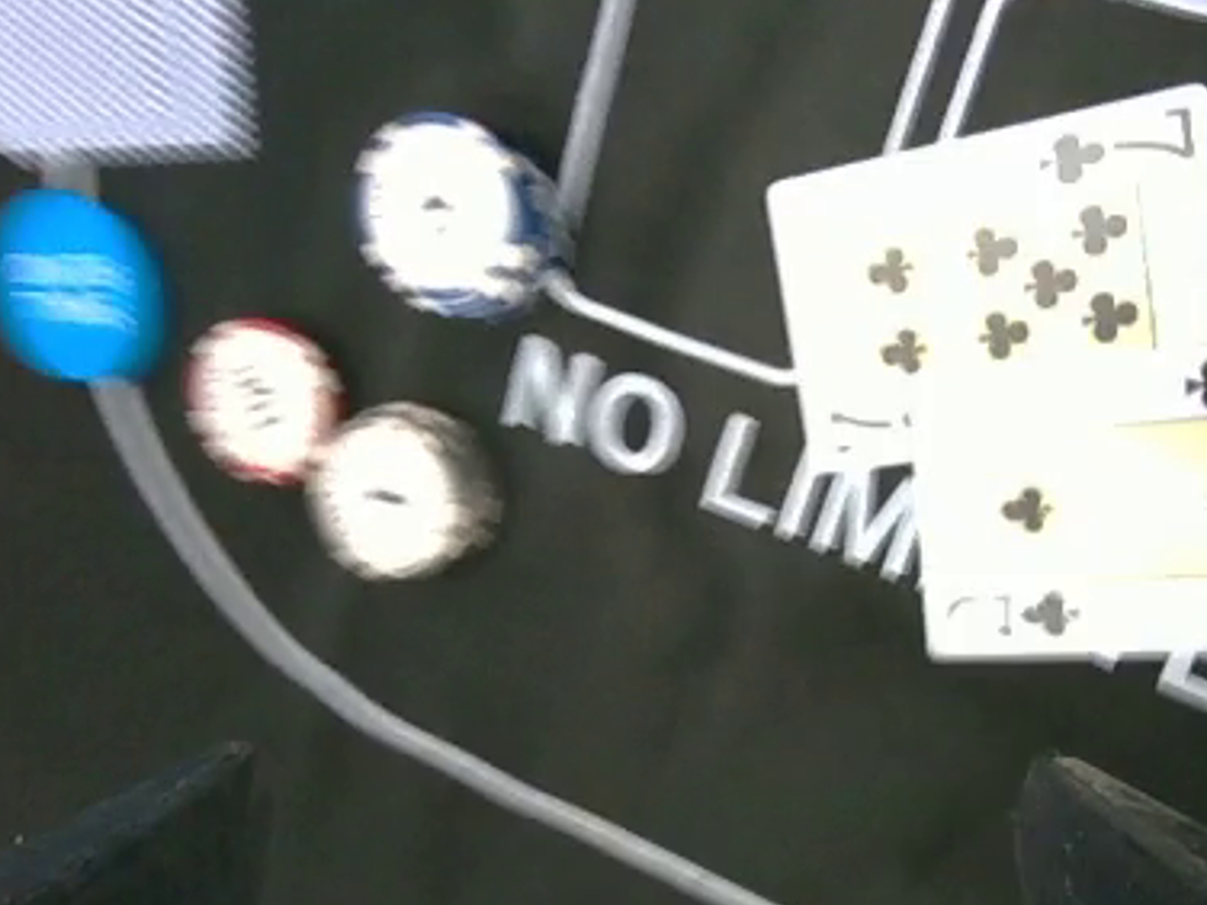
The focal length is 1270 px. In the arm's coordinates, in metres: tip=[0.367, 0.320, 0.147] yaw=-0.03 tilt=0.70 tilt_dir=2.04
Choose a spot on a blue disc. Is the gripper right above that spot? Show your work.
Blue disc: pixel (75, 287)
Going straight down, the gripper lands at: (900, 550)
Error right in the image ≈ -0.227 m
Error up in the image ≈ 0.054 m
Image right, in the arm's axes = (cos(yaw), sin(yaw)) = (cos(-0.03), sin(-0.03)) = (1.000, -0.030)
Image up, in the arm's axes = (-sin(yaw), cos(yaw)) = (0.030, 1.000)
Move = error right × image right + error up × image up = -0.227 × (1.000, -0.030) + 0.054 × (0.030, 1.000) = (-0.225, 0.061) m
New position = tip + move = (0.367, 0.320) + (-0.225, 0.061) = (0.142, 0.381) m
Distance to move = √((-0.225)² + 0.061²) = 0.233 m
Lined up (within 0.02 m)? 0.233 ≥ 0.02, so no
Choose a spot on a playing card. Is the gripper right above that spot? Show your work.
Playing card: pixel (1179, 499)
Going straight down, the gripper lands at: (900, 550)
Error right in the image ≈ 0.056 m
Error up in the image ≈ 0.016 m
Image right, in the arm's axes = (cos(yaw), sin(yaw)) = (cos(-0.03), sin(-0.03)) = (1.000, -0.030)
Image up, in the arm's axes = (-sin(yaw), cos(yaw)) = (0.030, 1.000)
Move = error right × image right + error up × image up = 0.056 × (1.000, -0.030) + 0.016 × (0.030, 1.000) = (0.056, 0.014) m
New position = tip + move = (0.367, 0.320) + (0.056, 0.014) = (0.423, 0.334) m
Distance to move = √(0.056² + 0.014²) = 0.058 m
Lined up (within 0.02 m)? 0.058 ≥ 0.02, so no
